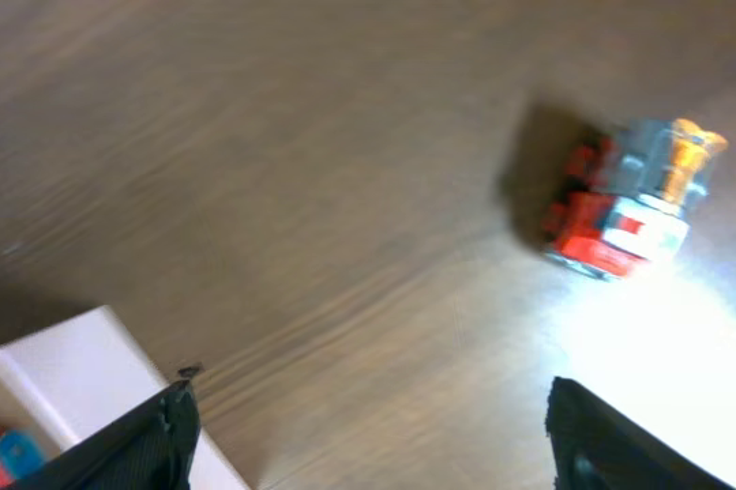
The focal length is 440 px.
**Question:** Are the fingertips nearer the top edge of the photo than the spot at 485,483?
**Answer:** yes

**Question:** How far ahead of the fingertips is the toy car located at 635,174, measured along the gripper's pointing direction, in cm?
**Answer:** around 18.4 cm

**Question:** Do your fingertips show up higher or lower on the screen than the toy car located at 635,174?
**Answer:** lower

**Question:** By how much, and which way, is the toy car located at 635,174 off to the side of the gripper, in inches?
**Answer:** right: 6.4 in

